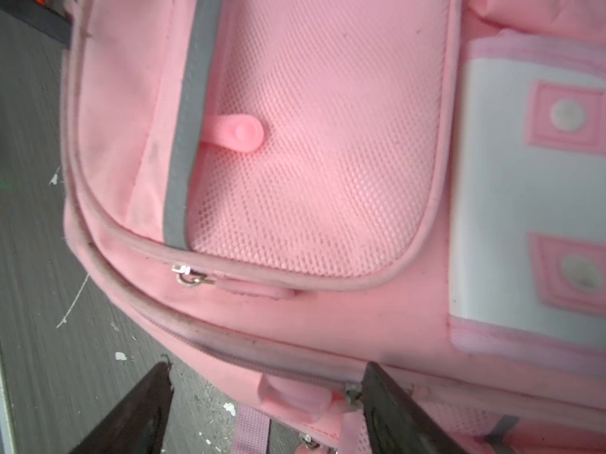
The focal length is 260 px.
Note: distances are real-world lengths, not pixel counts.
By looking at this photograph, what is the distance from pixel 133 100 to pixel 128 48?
21 mm

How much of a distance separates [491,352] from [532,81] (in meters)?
0.094

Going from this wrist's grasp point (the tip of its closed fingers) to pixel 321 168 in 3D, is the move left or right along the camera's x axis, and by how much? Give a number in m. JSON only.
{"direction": "right", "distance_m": 0.019}

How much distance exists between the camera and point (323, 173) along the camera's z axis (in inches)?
3.71

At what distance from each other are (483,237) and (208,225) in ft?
0.325

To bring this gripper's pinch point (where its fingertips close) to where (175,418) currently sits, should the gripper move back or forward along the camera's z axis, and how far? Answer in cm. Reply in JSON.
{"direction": "forward", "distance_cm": 9.9}

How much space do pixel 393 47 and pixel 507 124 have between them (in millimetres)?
50

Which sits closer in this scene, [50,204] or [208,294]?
[208,294]

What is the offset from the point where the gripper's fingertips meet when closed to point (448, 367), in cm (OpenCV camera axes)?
(6.3, -0.5, 0.3)

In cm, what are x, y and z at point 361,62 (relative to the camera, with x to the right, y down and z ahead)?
(2.2, -5.9, 10.1)

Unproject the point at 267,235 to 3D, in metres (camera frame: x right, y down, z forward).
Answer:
(-0.013, 0.003, 0.091)

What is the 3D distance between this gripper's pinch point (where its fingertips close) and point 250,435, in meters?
0.132

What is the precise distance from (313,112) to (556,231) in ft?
0.309

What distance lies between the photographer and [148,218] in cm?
8.9

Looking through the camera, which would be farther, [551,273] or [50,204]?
[50,204]

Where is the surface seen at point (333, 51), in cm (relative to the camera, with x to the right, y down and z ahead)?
(1.1, -6.3, 10.1)

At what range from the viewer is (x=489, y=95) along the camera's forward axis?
0.106 metres

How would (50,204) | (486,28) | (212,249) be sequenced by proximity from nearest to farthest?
(212,249) < (486,28) < (50,204)

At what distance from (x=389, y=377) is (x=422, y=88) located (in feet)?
0.320

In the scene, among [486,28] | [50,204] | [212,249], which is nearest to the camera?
[212,249]

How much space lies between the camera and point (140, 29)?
3.87 inches

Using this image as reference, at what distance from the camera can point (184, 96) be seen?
0.087 metres

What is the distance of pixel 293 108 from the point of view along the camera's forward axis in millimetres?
96

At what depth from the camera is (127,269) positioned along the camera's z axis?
0.302 ft

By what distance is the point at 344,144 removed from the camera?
96mm

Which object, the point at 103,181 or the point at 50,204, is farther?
the point at 50,204

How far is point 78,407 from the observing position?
19.7 cm
